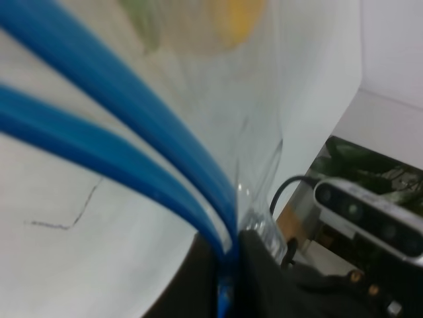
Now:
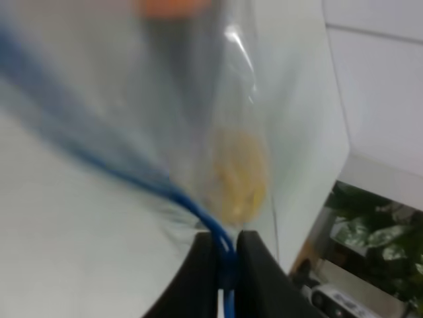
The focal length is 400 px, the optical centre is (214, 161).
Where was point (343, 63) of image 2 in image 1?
out of view
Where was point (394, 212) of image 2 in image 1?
[393, 179]
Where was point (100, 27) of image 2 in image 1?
out of view
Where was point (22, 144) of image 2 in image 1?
out of view
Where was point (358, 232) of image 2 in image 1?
hidden
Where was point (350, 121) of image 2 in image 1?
[363, 32]
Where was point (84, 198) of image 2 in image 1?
out of view
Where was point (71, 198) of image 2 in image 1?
out of view
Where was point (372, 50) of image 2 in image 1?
out of view
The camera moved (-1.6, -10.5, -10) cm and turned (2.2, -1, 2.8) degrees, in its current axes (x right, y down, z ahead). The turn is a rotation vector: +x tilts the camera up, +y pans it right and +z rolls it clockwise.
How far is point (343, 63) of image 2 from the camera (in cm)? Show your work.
Match in image 1: out of view, so can't triangulate
Depth ≈ 51.9 cm
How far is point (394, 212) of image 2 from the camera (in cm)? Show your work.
Match in image 1: (393, 179)
Lens distortion: small
With the camera's turn undone = (393, 179) rotated by (-2.2, 1, -2.8) degrees = (403, 186)
Parallax in y = 186 − 212 = -26 px
Pixels from centre = 186 − 161 = 25 px
Depth = (focal length × move down − pixels from centre × move ahead) ÷ parallax = (400 × (-10.5) − 25 × (-10)) ÷ (-26) = (-4200 − (-250)) ÷ (-26) = -3950 ÷ (-26) = 151.9 cm
